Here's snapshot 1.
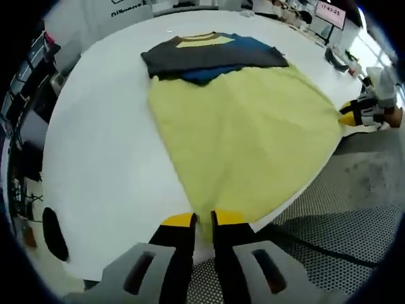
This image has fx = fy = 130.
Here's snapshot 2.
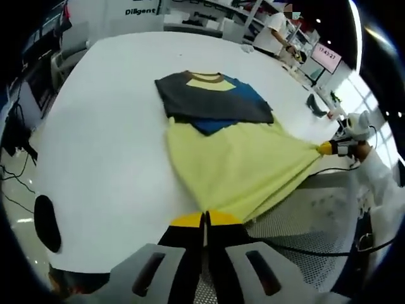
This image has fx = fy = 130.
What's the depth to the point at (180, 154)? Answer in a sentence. Measured from the camera, the point at (180, 154) is 22.7 cm away.
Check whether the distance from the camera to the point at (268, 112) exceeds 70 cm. No
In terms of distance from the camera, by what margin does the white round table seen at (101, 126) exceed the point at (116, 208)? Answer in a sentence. The camera's distance to the white round table seen at (101, 126) is greater than its distance to the point at (116, 208) by 5.2 cm.
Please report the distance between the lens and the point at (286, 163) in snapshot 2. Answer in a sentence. The point at (286, 163) in snapshot 2 has a depth from the camera of 23.5 cm.
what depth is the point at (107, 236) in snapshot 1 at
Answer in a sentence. By my estimate, the point at (107, 236) in snapshot 1 is 10.5 cm from the camera.
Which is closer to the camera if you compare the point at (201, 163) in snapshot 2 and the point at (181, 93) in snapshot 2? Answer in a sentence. Of the point at (201, 163) in snapshot 2 and the point at (181, 93) in snapshot 2, nearest the camera position is the point at (201, 163) in snapshot 2.
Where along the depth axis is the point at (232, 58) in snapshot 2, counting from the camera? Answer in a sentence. The estimated depth of the point at (232, 58) in snapshot 2 from the camera is 60.1 cm.
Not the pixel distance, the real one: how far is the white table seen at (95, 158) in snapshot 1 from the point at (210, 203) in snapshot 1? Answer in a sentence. The Euclidean distance from the white table seen at (95, 158) in snapshot 1 to the point at (210, 203) in snapshot 1 measures 16.7 cm.
